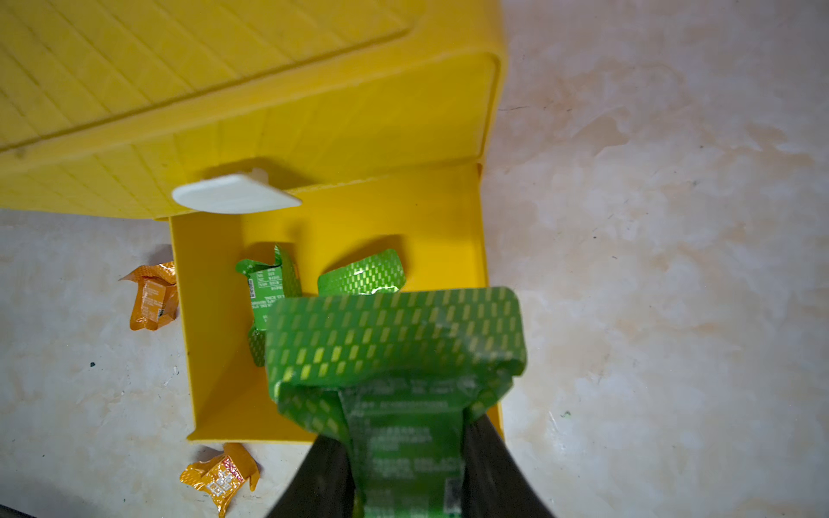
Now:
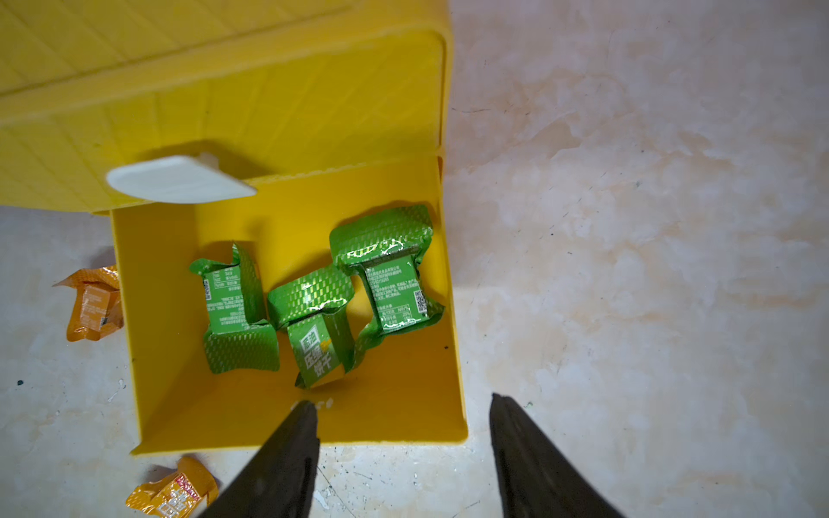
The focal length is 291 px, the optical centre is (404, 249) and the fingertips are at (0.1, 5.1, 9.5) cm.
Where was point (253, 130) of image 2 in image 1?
[302, 147]
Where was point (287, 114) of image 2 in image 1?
[337, 131]
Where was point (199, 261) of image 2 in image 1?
[243, 261]
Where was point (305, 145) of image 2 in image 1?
[351, 158]
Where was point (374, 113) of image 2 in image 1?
[419, 128]
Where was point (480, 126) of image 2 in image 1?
[517, 124]
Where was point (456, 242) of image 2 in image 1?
[492, 245]
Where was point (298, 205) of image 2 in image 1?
[335, 209]
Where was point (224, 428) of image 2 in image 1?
[267, 423]
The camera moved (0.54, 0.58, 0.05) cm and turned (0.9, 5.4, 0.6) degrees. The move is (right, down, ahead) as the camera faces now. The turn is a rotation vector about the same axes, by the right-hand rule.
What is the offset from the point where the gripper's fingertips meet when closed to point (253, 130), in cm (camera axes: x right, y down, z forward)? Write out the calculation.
In image 1: (302, 147)
Lens distortion: small
Corrected for the turn = (302, 147) rotated by (-0.9, -5.4, -0.6) degrees = (270, 150)
Parallax in y = 150 - 130 = 20 px
Pixels from centre = 150 - 249 = -99 px
Depth = (focal length × move down - pixels from centre × move ahead) / parallax = (291 × 0.58 - (-99) × 0.05) / 20 = (168.78 - (-4.95)) / 20 = 173.73 / 20 = 8.7 cm
Right of the camera ≈ -4.5 cm
Down from the camera ≈ -3.3 cm
Offset = (right, down, depth) - fingertips = (-4.5, -3.3, 8.7) - (0.1, 5.1, 9.5) = (-4.6, -8.4, -0.8) cm
Between the fingers? no
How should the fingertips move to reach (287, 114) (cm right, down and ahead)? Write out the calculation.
In image 1: (337, 131)
Lens distortion: small
Corrected for the turn = (337, 131) rotated by (-0.9, -5.4, -0.6) degrees = (307, 134)
Parallax in x = 307 - 287 = 20 px
Pixels from centre = 307 - 404 = -97 px
Depth = (focal length × move right - pixels from centre × move ahead) / parallax = (291 × 0.54 - (-97) × 0.05) / 20 = (157.14 - (-4.85)) / 20 = 161.99 / 20 = 8.1 cm
Right of the camera ≈ -3.3 cm
Down from the camera ≈ -3.5 cm
Offset = (right, down, depth) - fingertips = (-3.3, -3.5, 8.1) - (0.1, 5.1, 9.5) = (-3.4, -8.6, -1.4) cm
Between the fingers? no
